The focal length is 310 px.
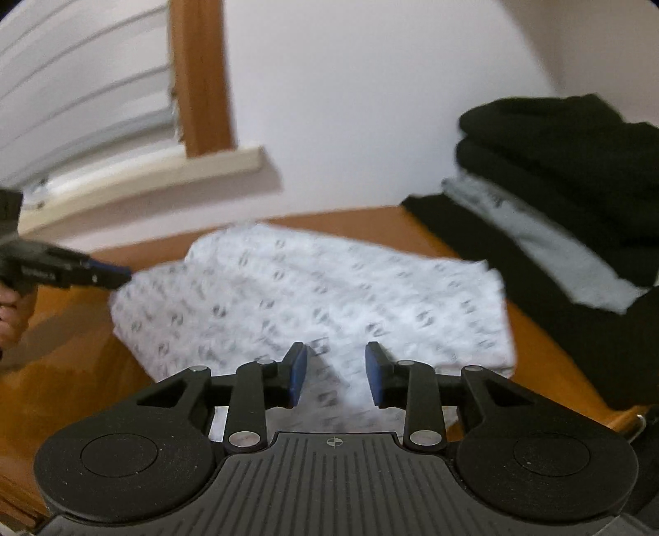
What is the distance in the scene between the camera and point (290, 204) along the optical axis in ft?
1.49

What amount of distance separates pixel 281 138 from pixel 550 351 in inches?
16.12

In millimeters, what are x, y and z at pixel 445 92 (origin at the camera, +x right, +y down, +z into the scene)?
(170, -282, 388)

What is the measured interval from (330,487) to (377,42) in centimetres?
47.4

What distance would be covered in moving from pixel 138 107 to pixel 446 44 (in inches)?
20.10

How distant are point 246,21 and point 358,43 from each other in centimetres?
15.9

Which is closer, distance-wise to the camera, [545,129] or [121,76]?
[545,129]

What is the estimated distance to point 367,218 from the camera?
1.439 ft

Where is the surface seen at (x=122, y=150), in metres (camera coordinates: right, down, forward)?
(-0.394, -0.234, 0.432)

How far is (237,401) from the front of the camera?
7.1cm

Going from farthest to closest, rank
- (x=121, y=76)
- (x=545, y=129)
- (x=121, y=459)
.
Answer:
(x=121, y=76), (x=545, y=129), (x=121, y=459)

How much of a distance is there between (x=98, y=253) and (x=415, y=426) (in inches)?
22.41

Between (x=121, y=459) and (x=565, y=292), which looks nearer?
(x=121, y=459)

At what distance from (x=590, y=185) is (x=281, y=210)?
1.347 feet

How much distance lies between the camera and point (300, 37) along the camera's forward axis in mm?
322

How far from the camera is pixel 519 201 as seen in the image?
1.025 ft

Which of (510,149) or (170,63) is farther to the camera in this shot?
(170,63)

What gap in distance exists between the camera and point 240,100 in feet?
1.17

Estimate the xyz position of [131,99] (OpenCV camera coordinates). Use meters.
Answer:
(-0.349, -0.302, 0.375)

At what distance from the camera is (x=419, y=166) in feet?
1.47

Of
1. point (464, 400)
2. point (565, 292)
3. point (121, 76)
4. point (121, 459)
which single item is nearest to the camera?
point (121, 459)

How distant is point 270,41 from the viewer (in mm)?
319

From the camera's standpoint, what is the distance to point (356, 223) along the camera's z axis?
1.386ft
